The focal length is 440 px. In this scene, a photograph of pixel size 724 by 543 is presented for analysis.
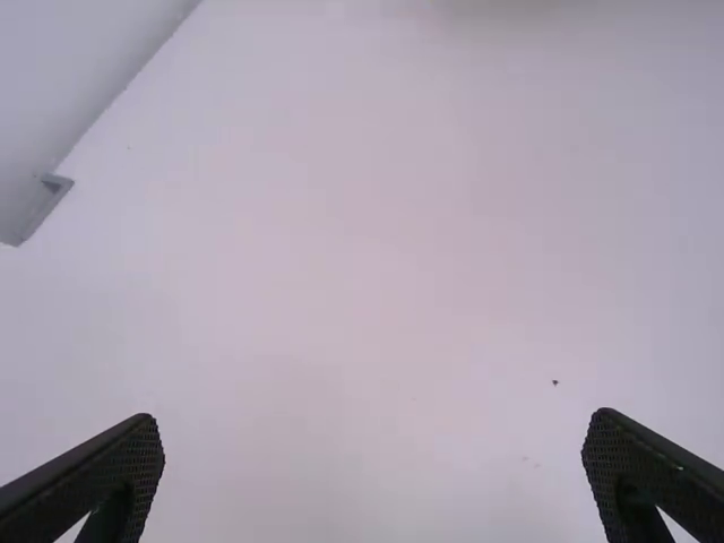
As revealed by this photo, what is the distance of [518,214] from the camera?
0.254m

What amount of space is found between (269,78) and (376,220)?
182mm

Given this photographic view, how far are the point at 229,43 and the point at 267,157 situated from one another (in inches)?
6.51

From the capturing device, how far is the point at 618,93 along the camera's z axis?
28.5 cm

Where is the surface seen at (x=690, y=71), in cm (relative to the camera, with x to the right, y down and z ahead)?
(20.6, -13.2, 28.2)

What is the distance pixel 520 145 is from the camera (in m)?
0.279

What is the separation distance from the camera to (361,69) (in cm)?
34.7

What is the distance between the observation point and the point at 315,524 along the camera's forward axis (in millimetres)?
195

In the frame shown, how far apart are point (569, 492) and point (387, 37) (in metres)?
0.345

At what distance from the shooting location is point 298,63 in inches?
14.50

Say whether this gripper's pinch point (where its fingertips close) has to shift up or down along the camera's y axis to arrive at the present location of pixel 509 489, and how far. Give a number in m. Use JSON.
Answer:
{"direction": "down", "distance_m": 0.057}

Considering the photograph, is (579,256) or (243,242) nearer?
(579,256)

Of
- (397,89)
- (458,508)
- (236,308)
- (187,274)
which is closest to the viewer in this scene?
(458,508)

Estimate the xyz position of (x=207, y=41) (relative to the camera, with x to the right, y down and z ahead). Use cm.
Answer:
(-15.5, -22.2, 41.4)

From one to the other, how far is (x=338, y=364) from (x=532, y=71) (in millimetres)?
245

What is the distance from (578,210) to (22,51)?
0.427m

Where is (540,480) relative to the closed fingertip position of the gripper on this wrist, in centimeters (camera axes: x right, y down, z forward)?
(7.2, 5.3, 9.3)

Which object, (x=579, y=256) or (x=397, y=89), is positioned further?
(x=397, y=89)

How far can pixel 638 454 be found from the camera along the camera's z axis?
7.6cm

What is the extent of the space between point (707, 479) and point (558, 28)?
352 millimetres

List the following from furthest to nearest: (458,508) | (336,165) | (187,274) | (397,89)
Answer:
1. (397,89)
2. (336,165)
3. (187,274)
4. (458,508)

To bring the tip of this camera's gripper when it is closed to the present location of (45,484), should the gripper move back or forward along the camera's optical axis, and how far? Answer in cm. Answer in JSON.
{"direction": "back", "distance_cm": 3.1}

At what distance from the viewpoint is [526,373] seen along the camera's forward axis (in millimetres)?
210

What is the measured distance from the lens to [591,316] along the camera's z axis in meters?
0.217

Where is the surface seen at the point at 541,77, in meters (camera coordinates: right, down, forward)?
(0.118, -0.138, 0.306)

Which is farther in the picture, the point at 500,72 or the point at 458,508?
the point at 500,72

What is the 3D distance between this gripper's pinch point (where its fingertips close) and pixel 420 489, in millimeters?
118
